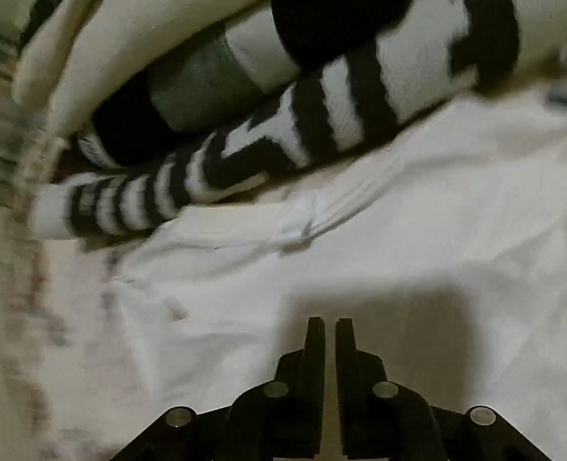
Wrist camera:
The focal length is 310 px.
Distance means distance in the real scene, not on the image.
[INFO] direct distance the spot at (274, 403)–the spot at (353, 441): 0.021 m
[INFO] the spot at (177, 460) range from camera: 0.051 m
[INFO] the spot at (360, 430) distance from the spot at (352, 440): 0.004 m
